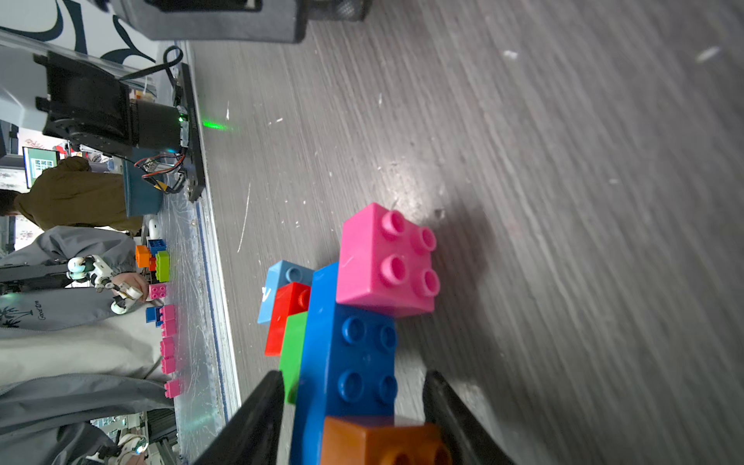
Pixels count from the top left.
Query: What's the camera's distance to the darker blue bar near (346, 362) in centimeters?
Result: It's about 8.5 centimeters away.
Query: which way in the cam pic up or down so the jaws face the darker blue bar near (346, 362)
Result: Up, in the image.
